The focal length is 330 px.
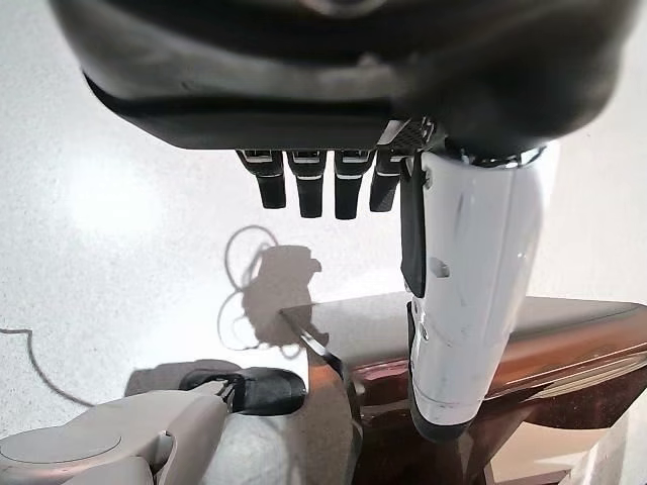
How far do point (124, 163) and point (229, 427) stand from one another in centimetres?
42.7

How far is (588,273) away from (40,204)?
3.236ft

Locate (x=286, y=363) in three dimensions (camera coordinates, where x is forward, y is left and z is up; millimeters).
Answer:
(482, 67, -185)

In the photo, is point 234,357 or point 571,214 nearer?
point 234,357

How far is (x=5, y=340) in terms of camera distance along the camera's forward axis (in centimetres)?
42.1

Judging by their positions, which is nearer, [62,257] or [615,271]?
[62,257]

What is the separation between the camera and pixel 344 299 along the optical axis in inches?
20.88

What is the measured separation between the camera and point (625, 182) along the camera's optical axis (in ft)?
2.576

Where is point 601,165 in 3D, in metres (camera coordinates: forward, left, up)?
(0.781, -0.647, 0.175)

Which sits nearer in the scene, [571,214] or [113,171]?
[113,171]

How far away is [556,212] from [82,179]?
2.914 ft

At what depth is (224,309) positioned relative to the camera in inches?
19.10

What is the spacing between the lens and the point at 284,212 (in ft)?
1.811

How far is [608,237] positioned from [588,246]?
6.5 cm

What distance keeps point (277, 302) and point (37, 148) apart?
432 millimetres

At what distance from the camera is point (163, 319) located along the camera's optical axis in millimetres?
464

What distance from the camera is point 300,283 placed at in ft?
1.713

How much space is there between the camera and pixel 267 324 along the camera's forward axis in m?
0.492

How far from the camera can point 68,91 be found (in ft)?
1.733

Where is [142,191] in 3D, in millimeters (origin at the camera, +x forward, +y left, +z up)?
(509, 296, 72)

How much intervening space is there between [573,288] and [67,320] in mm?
873
